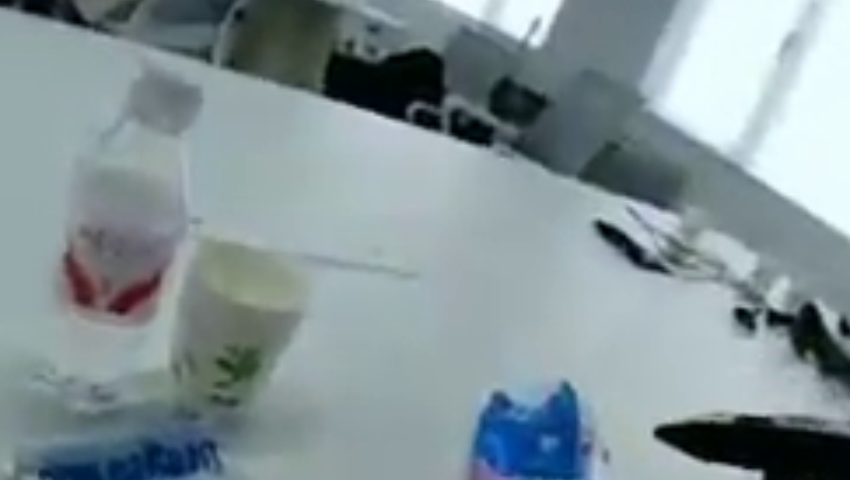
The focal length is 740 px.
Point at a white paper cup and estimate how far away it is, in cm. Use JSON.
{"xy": [243, 299], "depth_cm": 37.5}
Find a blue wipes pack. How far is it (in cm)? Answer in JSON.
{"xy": [540, 457], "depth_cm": 47.2}
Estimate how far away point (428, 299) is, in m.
0.673
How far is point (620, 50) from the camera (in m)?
3.101
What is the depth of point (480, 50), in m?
3.221
